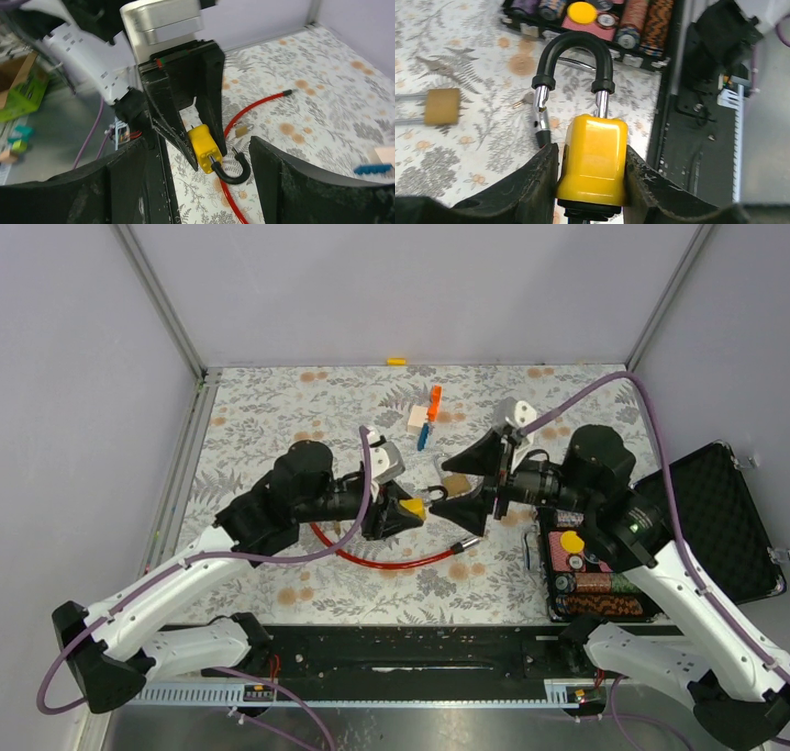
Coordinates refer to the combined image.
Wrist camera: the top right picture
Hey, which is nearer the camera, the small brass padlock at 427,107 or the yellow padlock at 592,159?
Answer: The yellow padlock
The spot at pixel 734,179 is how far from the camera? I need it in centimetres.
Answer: 44.9 centimetres
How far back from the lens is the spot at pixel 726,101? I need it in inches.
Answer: 20.0 inches
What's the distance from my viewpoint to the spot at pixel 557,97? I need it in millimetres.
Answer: 473 millimetres
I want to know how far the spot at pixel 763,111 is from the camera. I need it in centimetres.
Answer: 51.0 centimetres
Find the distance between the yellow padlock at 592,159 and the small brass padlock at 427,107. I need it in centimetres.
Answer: 39.7 centimetres
